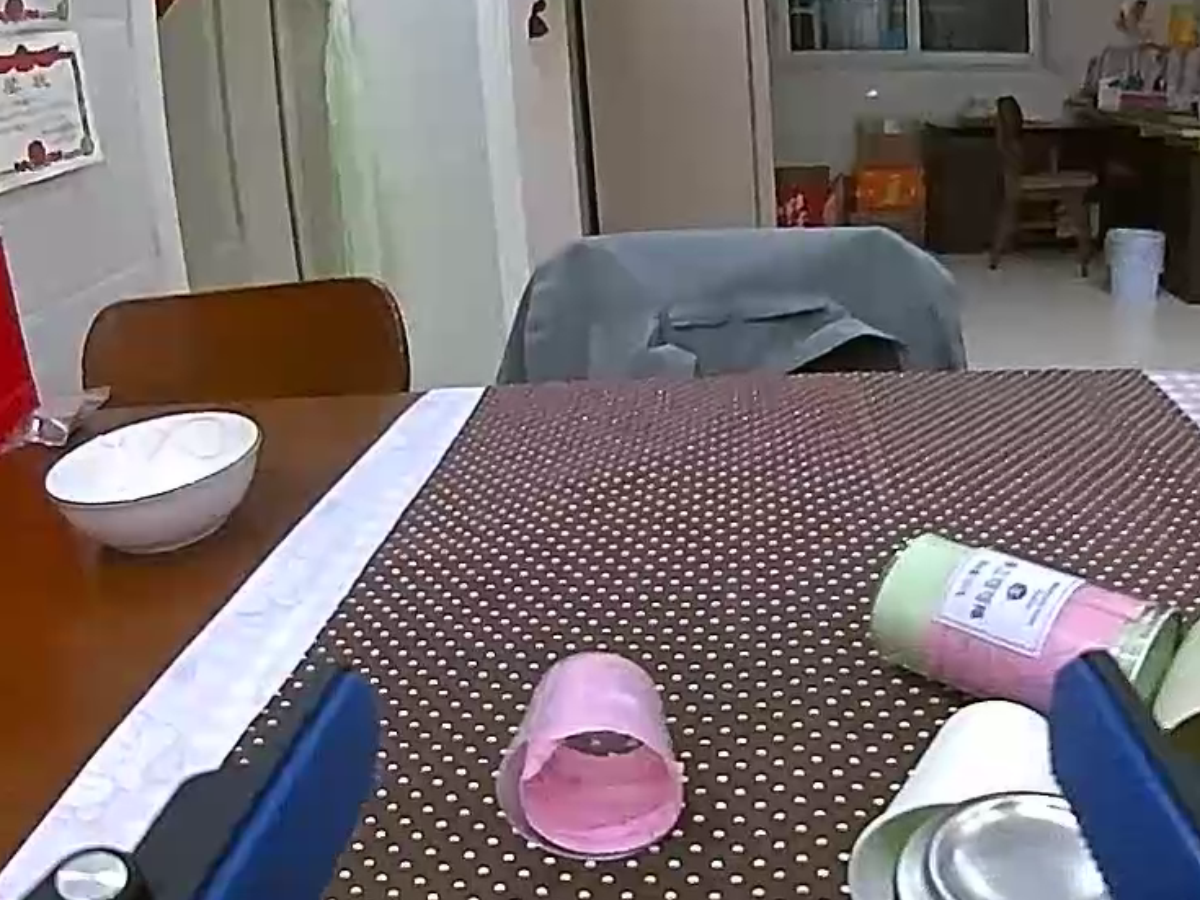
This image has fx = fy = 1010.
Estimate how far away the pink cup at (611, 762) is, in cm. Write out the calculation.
Physical size ≈ 6.7 cm
Endpoints: (522, 721), (682, 796)
Apparent size = √((682 - 522)² + (796 - 721)²) = 177 px
Distance from the camera = focal length × physical size / apparent size = 1010 × 6.7 / 177 = 38.2 cm
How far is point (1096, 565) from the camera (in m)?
0.562
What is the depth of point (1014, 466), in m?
0.705
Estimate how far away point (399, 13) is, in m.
2.294
